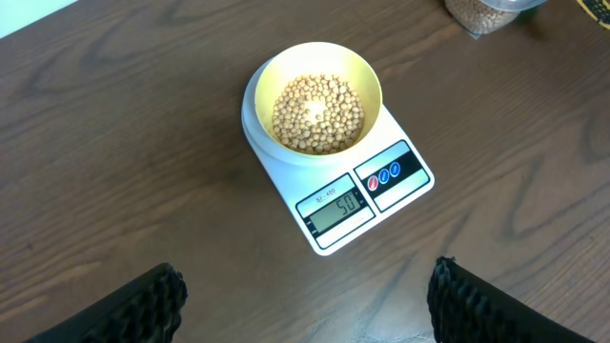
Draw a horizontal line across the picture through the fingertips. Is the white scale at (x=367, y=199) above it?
Yes.
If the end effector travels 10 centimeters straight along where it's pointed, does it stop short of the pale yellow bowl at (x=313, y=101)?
yes
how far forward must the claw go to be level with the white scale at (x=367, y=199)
21.0 centimeters along the approach axis.
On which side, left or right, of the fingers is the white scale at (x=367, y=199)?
I'd say right.
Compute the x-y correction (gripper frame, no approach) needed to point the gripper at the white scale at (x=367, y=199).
Move the gripper 6.4 centimeters right and 9.7 centimeters down.
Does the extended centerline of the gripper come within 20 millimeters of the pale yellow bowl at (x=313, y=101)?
yes
